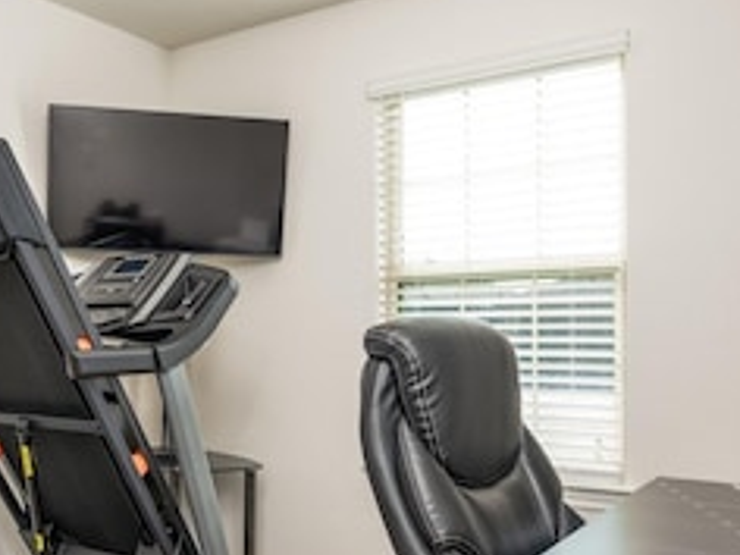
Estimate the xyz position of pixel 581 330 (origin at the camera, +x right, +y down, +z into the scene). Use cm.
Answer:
(73, 21, 332)

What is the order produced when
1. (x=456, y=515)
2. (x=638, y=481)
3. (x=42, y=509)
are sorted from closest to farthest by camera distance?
(x=456, y=515), (x=42, y=509), (x=638, y=481)

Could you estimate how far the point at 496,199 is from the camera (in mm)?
3493

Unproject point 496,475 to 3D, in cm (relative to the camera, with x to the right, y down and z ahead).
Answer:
(24, 40, 174)

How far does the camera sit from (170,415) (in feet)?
8.36

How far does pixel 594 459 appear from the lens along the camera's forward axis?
323 cm

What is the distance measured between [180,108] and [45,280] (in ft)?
7.29

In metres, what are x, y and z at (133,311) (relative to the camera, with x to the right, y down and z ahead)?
(-0.74, 0.11, 2.55)

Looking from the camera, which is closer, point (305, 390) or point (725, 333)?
point (725, 333)

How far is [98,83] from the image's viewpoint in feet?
12.3

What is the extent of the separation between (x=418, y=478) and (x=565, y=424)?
1.96m

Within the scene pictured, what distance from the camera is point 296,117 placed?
384cm

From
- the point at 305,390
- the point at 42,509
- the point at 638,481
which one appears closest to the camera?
the point at 42,509

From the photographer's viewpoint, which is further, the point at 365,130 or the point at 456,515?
the point at 365,130

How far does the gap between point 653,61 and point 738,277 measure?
30.8 inches

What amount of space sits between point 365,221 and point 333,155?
12.9 inches

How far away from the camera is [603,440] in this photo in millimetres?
3231

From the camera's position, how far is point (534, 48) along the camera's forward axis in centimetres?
338

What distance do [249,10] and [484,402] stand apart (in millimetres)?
2606

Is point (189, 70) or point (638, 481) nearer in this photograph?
point (638, 481)

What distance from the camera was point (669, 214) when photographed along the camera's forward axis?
3.15m

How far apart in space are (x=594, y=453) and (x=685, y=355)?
1.50 ft

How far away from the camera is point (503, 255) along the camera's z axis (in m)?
3.47
